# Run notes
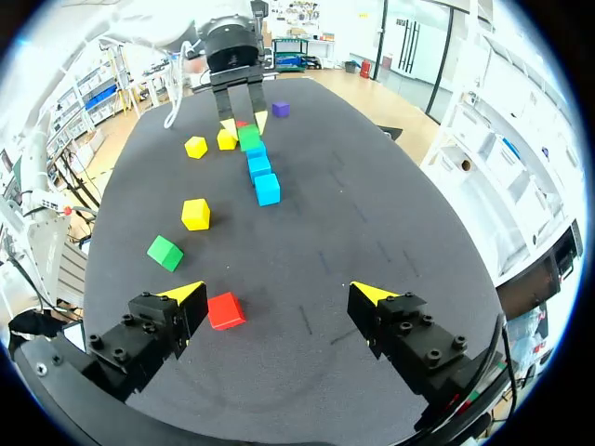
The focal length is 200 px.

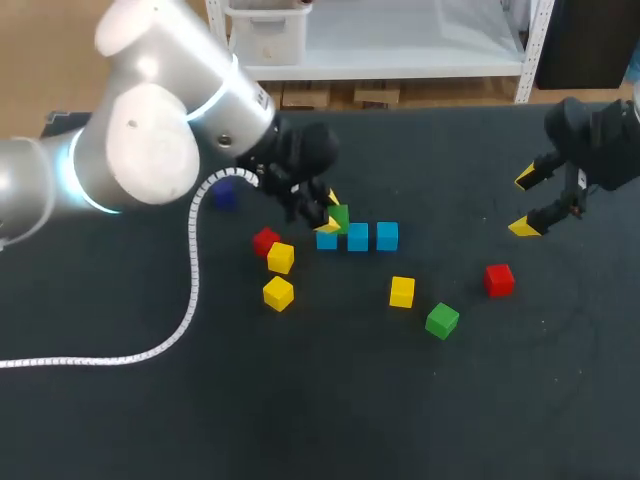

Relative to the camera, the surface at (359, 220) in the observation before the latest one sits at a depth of 0.265 m.
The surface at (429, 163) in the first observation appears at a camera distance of 1.282 m.
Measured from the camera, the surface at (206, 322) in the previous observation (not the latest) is 0.182 m away.
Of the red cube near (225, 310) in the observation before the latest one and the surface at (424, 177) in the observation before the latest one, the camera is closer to the red cube near (225, 310) in the observation before the latest one.
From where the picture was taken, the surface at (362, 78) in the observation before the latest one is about 3.346 m away.
